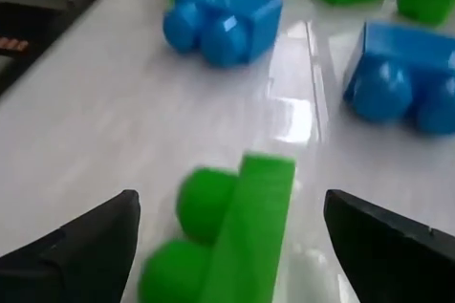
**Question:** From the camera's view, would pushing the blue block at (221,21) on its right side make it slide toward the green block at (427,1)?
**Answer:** no

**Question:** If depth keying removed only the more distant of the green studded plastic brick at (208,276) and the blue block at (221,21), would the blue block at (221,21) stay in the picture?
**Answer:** no

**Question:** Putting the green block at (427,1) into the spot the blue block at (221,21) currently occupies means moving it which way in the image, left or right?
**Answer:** left

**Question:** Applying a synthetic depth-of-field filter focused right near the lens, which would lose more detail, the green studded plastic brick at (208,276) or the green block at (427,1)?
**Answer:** the green block

